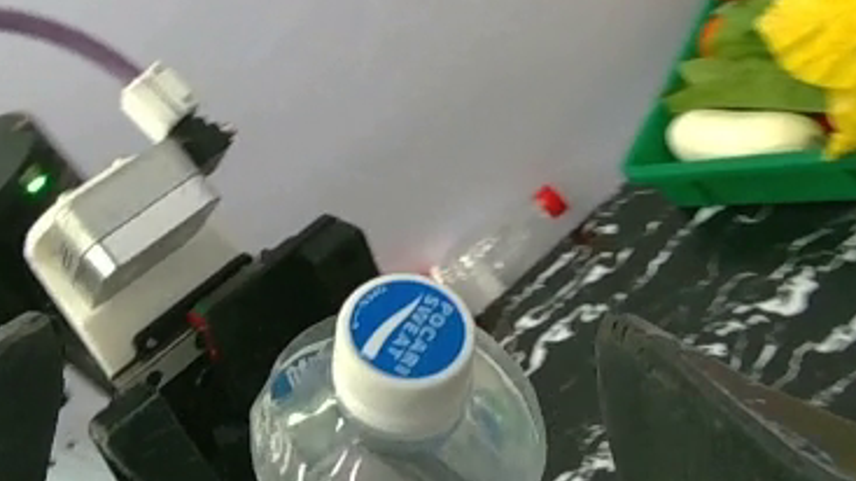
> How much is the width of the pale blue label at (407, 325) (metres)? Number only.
0.025
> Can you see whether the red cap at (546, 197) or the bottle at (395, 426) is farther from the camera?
red cap
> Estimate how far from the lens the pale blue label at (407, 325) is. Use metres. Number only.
0.194
